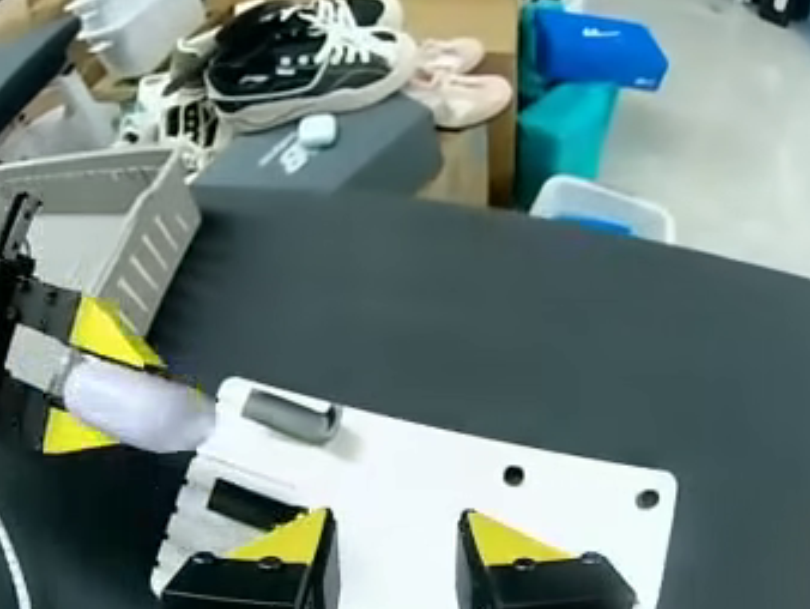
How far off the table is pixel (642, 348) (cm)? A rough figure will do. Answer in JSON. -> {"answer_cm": 0}
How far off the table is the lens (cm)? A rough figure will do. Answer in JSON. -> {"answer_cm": 30}
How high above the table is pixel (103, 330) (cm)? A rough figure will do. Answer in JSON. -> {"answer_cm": 17}
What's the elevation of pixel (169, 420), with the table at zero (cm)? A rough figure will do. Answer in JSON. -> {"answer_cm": 16}
